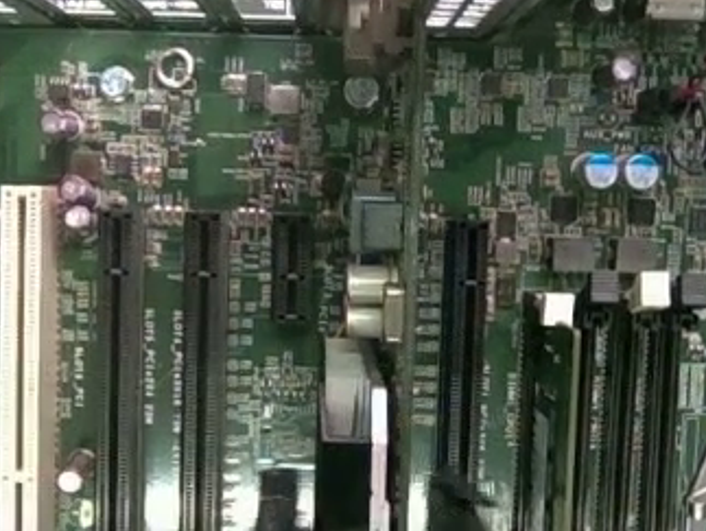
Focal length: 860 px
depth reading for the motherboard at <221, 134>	204 millimetres
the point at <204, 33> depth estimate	202 millimetres
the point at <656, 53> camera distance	204 millimetres
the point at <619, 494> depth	213 millimetres
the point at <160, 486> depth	209 millimetres
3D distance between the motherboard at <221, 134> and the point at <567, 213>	85 millimetres
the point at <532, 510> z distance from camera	213 millimetres
